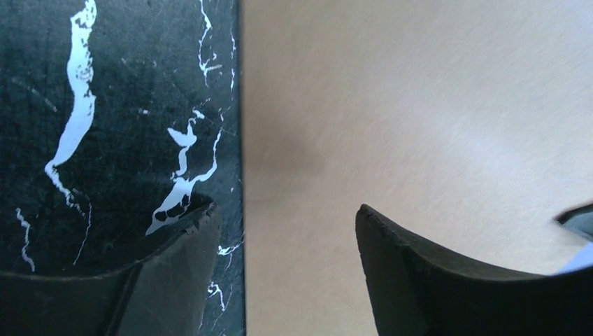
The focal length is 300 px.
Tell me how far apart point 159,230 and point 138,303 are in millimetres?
34

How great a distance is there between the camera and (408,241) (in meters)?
0.09

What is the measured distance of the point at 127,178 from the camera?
0.11 metres

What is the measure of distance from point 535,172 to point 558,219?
71 mm

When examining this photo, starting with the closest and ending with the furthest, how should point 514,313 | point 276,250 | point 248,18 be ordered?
point 514,313
point 248,18
point 276,250

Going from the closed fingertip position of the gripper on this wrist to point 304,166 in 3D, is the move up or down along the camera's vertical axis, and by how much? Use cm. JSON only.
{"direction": "up", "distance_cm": 2.0}

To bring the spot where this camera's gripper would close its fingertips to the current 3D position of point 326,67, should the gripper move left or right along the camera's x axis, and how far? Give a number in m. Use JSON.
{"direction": "right", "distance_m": 0.018}

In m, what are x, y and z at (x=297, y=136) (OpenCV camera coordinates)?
(0.003, -0.017, 0.152)

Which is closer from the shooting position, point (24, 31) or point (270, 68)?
point (24, 31)

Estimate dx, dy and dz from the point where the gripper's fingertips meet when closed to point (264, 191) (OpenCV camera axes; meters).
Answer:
(-0.012, -0.007, 0.015)

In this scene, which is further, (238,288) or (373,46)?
(238,288)

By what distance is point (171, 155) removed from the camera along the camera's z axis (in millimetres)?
117

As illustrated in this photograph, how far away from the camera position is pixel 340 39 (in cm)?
12.9

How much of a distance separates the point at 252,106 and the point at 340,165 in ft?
0.21

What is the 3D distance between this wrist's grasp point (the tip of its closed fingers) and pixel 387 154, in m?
0.07

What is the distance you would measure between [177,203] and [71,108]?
0.06 meters

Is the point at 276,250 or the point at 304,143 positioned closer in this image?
the point at 304,143

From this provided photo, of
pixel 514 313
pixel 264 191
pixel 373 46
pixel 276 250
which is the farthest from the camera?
pixel 276 250

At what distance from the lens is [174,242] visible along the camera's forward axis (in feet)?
0.31

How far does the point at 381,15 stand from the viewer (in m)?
0.13

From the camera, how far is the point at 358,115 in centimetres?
15.5

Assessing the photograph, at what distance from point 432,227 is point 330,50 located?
0.16 metres

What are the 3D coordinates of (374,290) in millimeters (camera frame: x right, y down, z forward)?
(33, 47, 118)

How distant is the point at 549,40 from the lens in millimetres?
159

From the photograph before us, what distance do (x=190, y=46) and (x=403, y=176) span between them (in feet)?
0.46

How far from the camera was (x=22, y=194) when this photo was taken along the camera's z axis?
0.09 metres

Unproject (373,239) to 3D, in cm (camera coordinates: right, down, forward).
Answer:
(3.3, 2.7, 11.9)
